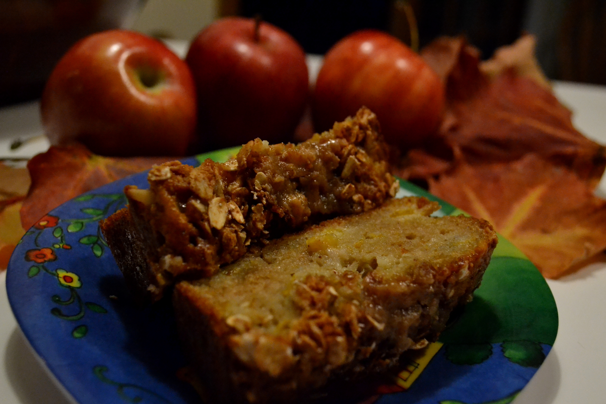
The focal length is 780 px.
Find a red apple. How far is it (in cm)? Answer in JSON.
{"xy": [120, 97], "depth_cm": 36.6}
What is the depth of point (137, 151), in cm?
37.9
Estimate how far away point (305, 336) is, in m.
0.228
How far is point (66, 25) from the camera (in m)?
0.435
